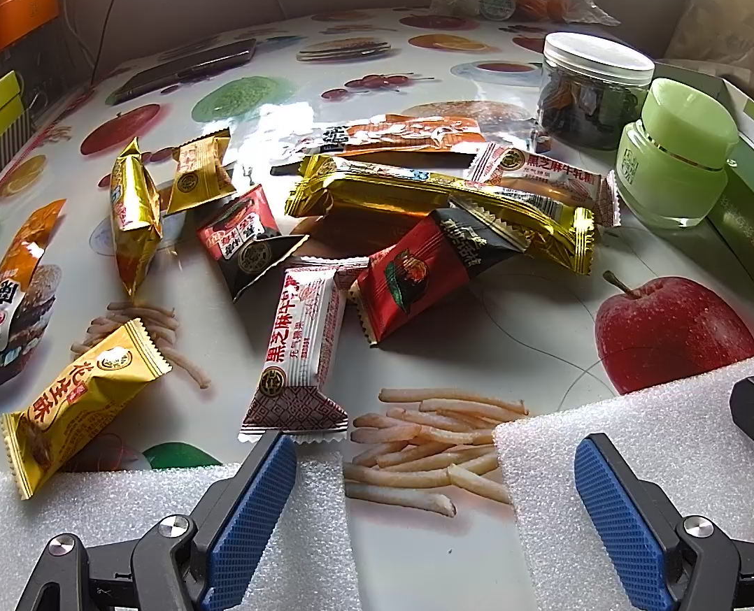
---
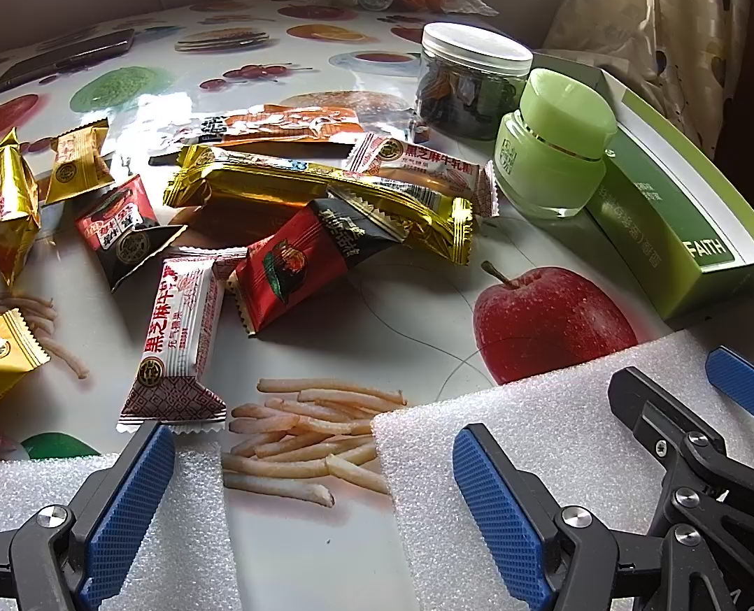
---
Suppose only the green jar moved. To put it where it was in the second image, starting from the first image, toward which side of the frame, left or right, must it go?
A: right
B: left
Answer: B
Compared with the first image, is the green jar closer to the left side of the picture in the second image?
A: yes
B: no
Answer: A
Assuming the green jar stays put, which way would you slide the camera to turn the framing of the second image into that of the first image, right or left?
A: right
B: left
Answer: B
